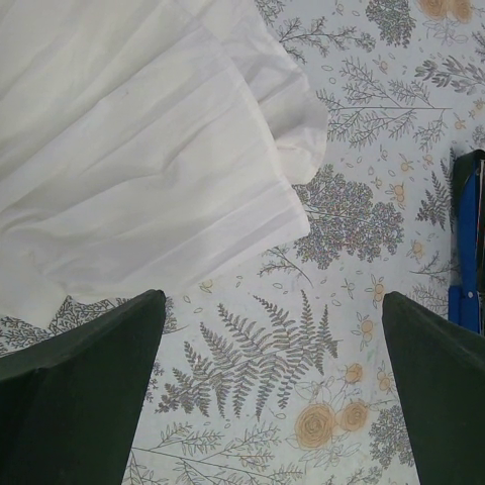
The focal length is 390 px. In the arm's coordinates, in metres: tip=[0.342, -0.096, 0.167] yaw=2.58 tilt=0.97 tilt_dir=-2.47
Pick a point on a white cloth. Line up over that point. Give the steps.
White cloth: pixel (122, 171)
Going straight down, the gripper lands at: (191, 277)
Gap right in the image ≈ -0.043 m
Gap up in the image ≈ 0.069 m
Image right, in the arm's axes = (cos(yaw), sin(yaw)) = (cos(2.58), sin(2.58)) = (-0.846, 0.533)
Image up, in the arm's axes = (-sin(yaw), cos(yaw)) = (-0.533, -0.846)
Move = gap right × image right + gap up × image up = -0.043 × (-0.846, 0.533) + 0.069 × (-0.533, -0.846) = (0.000, -0.081) m
Goal = tip + move = (0.342, -0.096) + (0.000, -0.081) = (0.342, -0.177) m
Distance to move = √(0.000² + (-0.081)²) = 0.081 m
Lined up already (within 0.02 m)? 0.081 ≥ 0.02, so no
